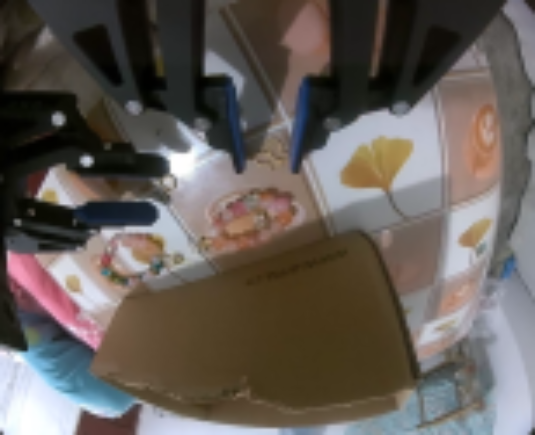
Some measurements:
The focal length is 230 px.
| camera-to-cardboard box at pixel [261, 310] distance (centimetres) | 13 |
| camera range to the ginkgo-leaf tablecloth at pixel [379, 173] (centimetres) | 13 |
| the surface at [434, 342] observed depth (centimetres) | 28 |
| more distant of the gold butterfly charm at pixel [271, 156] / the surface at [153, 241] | surface at [153, 241] |
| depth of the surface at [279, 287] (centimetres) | 14 |
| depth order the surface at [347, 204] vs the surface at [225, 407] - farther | surface at [225, 407] |
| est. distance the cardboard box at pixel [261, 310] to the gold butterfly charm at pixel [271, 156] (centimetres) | 9 |
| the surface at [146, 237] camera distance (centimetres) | 17 |
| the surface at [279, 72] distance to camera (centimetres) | 10 |
